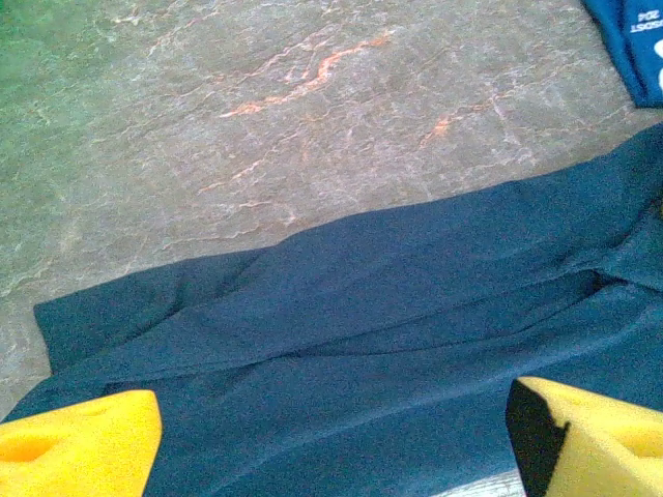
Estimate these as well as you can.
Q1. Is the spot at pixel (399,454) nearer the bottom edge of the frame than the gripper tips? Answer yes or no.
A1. Yes.

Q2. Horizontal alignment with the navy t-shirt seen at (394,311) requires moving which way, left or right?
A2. Right.

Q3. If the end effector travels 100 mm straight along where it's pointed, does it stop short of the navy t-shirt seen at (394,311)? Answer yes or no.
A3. Yes.

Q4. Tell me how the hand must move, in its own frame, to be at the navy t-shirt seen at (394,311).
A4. Right 45 mm; down 96 mm; forward 177 mm.

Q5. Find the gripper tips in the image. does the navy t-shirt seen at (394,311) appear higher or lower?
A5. Higher.

